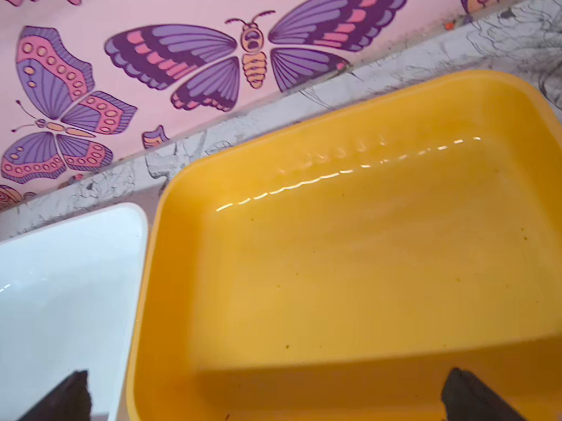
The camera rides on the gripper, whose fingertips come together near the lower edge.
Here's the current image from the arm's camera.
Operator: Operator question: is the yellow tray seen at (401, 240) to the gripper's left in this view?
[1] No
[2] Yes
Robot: [1]
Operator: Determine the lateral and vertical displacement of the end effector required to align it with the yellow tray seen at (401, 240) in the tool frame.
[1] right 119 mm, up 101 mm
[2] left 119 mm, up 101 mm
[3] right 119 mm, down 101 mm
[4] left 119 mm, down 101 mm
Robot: [3]
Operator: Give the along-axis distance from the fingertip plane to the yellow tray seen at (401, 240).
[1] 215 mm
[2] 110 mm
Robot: [1]
